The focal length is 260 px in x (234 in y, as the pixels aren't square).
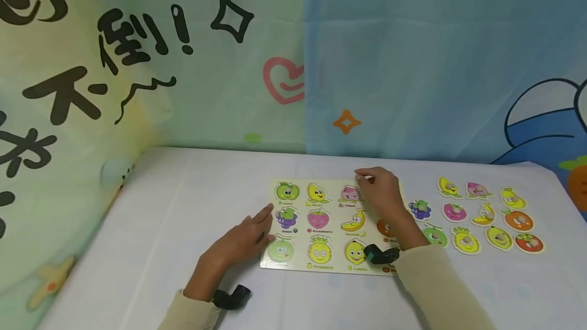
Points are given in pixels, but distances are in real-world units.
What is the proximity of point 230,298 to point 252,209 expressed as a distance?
0.203 metres

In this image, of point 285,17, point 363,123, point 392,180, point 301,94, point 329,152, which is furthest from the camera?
point 329,152

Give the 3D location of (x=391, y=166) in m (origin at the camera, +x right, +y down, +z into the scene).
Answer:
(0.240, 0.005, 0.640)

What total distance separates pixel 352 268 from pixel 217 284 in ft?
0.789

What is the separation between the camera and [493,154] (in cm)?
64.4

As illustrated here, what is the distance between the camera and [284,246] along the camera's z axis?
0.502 m

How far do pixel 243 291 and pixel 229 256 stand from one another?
0.079 metres

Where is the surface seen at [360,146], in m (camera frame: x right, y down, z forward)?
(0.168, -0.051, 0.652)

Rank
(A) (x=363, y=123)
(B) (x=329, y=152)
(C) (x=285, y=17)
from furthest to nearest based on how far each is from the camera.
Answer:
1. (B) (x=329, y=152)
2. (A) (x=363, y=123)
3. (C) (x=285, y=17)

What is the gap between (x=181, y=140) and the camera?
25.08 inches

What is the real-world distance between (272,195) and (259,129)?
18.3cm

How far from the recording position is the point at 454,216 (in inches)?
21.24

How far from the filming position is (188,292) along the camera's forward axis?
0.377 m

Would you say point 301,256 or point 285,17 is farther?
point 301,256

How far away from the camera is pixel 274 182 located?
0.600m

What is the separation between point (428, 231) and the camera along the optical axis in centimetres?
52.0

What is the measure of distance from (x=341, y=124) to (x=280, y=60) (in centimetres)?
20.9

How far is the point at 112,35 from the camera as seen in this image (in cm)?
43.6

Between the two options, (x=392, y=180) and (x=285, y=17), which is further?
(x=392, y=180)

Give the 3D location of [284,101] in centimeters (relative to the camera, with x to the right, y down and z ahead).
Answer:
(-2.0, -14.9, 54.9)

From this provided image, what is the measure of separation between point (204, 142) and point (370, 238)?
0.462 m

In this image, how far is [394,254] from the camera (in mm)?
432
